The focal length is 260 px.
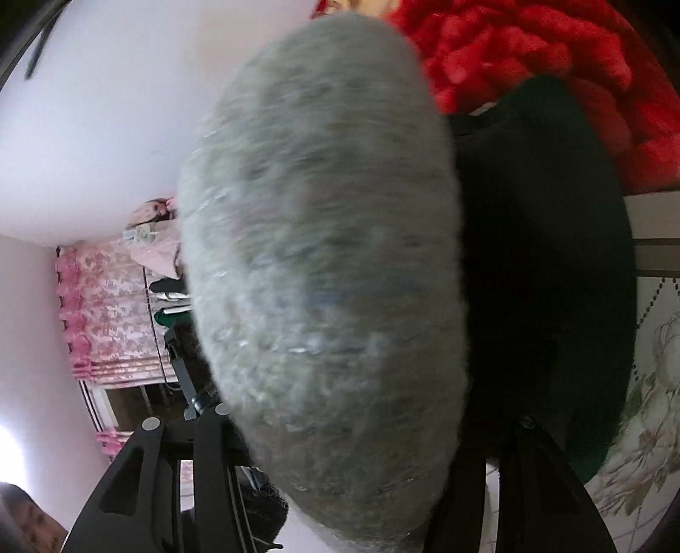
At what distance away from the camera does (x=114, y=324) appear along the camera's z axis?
85.73 inches

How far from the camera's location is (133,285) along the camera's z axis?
2291 millimetres

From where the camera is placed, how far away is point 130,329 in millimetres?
2251

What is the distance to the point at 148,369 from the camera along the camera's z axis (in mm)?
2291
